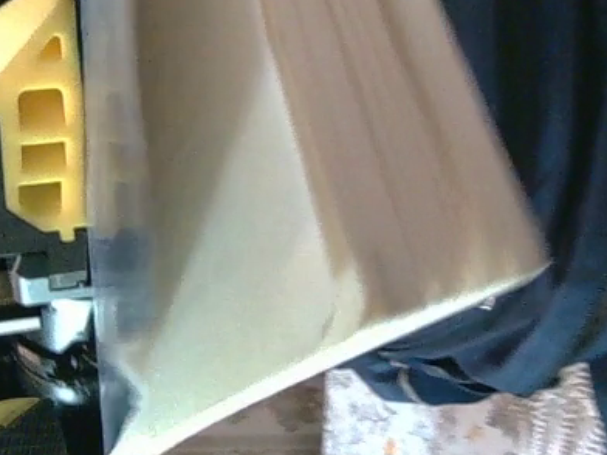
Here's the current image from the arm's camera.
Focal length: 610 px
Input: Depth of the point at (45, 184) from the viewer (inches)? No need to be exact. Return JSON.
Output: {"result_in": 6}
Input: How far back from the lens is the point at (302, 413) (inches)? No need to be exact. Return JSON.
Output: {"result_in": 32}
Input: distance the point at (544, 62) and the point at (510, 104)
Use inches. No need to be exact. Return JSON.
Output: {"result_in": 1}
